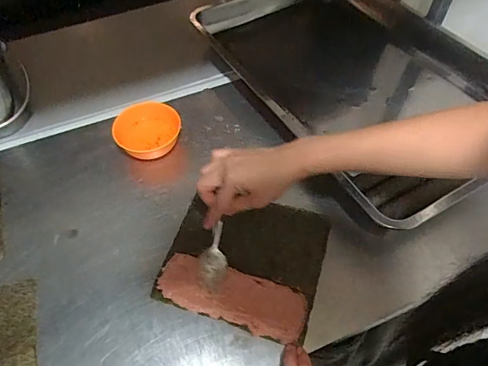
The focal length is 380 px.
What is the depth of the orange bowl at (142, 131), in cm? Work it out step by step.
Endpoints: (111, 130), (181, 130)
Physical size ≈ 11.4 cm
Apparent size = 181 − 111 = 70 px
Distance from the camera = focal length × physical size ÷ apparent size = 380 × 11.4 ÷ 70 = 61.9 cm
